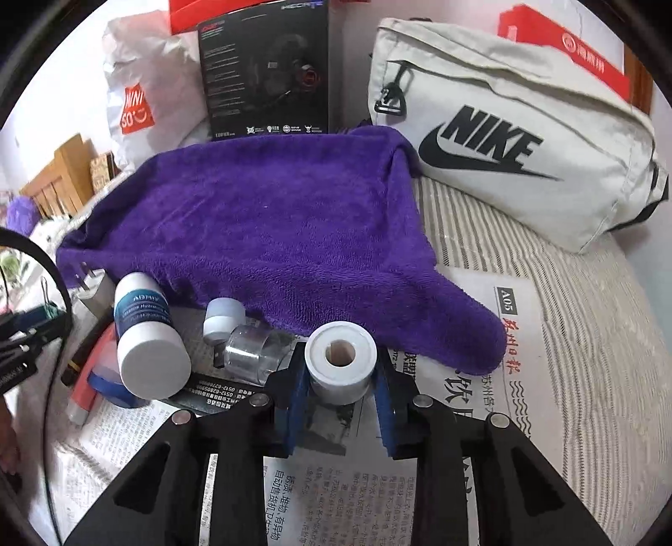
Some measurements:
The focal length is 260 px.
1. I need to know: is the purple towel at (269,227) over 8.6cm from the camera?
yes
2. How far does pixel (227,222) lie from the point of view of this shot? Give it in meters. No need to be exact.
about 0.20m
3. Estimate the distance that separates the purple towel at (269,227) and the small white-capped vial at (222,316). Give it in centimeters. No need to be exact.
about 9cm
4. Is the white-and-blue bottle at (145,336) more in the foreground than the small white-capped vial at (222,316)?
yes
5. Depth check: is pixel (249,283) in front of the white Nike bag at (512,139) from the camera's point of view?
yes
